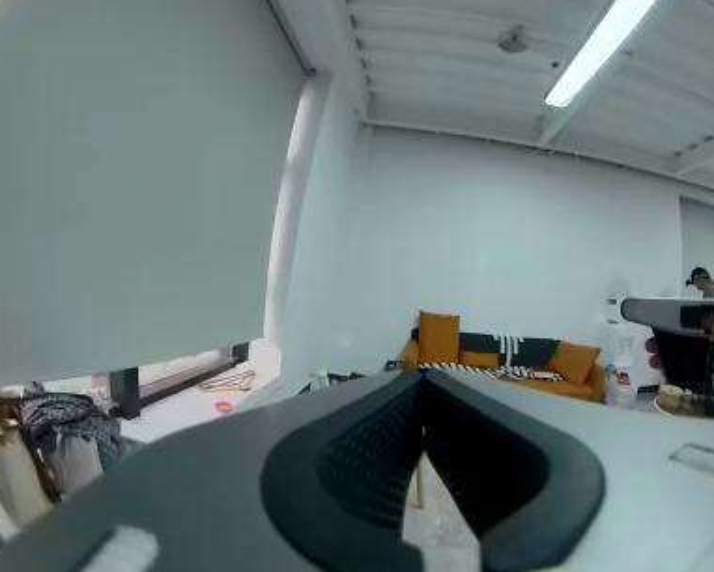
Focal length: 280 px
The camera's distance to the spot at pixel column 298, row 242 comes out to 1.93 m.
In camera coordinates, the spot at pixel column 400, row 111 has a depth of 2.59 m.
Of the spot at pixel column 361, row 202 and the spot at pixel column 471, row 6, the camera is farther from the spot at pixel column 361, row 202.
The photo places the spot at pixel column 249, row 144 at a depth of 1.46 m.
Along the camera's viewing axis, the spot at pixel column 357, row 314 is 2.90 m out.
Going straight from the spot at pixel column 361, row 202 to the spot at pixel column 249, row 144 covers 1.56 m.
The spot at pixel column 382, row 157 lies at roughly 2.81 m from the camera.
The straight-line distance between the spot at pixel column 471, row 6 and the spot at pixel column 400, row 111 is 1.46 m.
